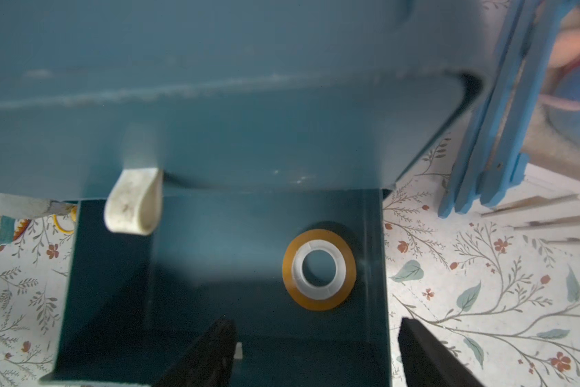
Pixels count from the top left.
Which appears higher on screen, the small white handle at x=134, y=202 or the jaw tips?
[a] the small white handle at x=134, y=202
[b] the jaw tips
[a] the small white handle at x=134, y=202
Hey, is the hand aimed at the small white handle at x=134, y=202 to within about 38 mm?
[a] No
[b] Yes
[a] No
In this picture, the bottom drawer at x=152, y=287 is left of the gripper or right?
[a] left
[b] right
[a] left
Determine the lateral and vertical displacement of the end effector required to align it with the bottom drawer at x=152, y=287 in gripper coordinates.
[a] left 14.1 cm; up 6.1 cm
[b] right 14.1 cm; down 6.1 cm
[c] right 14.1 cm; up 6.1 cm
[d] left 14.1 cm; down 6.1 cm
[d] left 14.1 cm; down 6.1 cm
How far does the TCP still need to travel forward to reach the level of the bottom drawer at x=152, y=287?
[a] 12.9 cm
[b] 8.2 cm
[b] 8.2 cm
